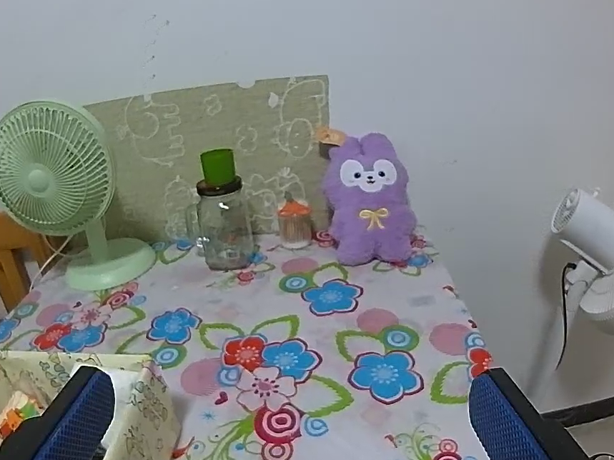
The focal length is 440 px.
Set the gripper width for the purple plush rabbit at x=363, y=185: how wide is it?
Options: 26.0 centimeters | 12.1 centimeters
12.1 centimeters
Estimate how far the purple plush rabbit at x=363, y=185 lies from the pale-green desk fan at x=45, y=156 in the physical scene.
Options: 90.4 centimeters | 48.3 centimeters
48.3 centimeters
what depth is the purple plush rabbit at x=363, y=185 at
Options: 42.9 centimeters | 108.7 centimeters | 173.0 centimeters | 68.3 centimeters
68.3 centimeters
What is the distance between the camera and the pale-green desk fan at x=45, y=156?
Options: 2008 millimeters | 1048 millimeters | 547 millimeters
547 millimeters
